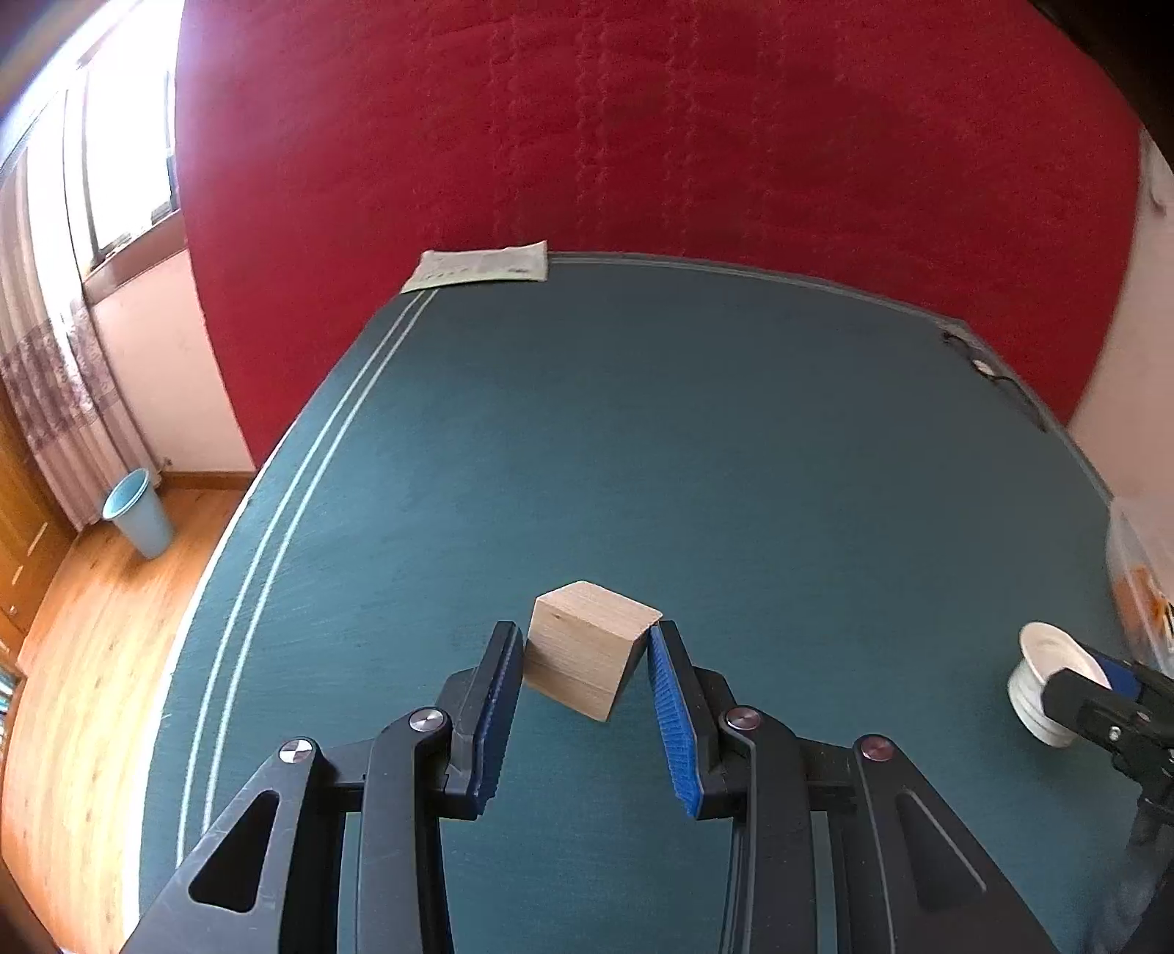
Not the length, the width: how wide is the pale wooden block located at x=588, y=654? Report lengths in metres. 0.030
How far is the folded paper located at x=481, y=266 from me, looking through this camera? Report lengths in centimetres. 40.6
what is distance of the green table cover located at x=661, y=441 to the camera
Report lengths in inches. 9.4
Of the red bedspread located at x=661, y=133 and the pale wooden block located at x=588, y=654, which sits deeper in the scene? red bedspread
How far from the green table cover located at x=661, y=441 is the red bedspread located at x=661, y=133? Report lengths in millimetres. 409
